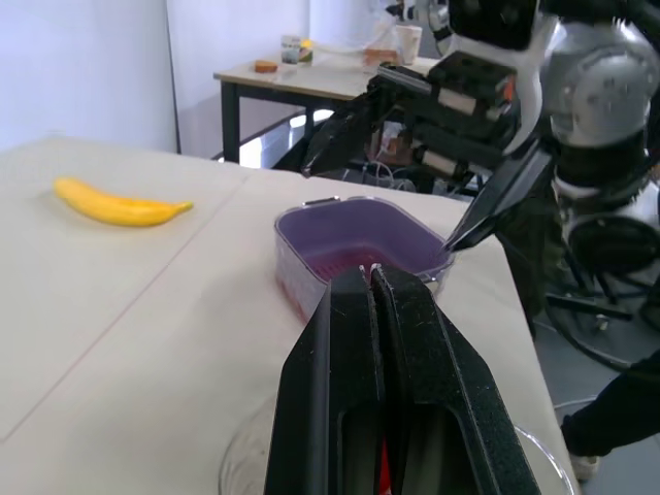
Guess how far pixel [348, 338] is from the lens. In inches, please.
roughly 2.6in

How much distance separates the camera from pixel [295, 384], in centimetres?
roughly 6.2cm

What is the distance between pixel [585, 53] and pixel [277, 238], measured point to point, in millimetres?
roughly 266mm

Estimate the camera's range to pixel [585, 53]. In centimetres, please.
roughly 21.1cm

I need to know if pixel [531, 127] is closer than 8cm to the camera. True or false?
false

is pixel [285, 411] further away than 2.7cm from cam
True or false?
true

